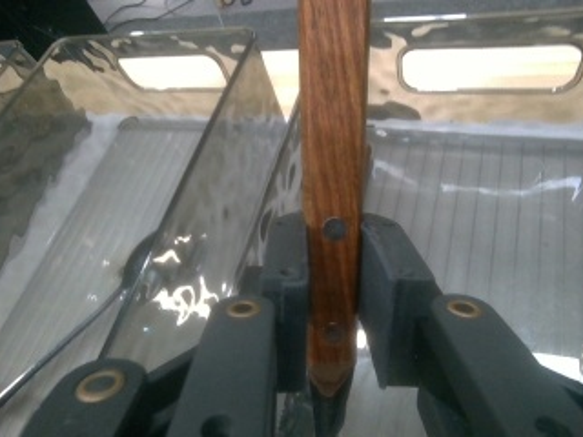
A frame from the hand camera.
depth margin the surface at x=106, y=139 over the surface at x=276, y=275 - 246 mm
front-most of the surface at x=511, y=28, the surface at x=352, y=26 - The surface at x=352, y=26
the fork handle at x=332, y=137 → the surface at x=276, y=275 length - 31 mm
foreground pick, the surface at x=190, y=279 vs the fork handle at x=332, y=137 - The fork handle at x=332, y=137
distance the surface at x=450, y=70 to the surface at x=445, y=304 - 174 mm
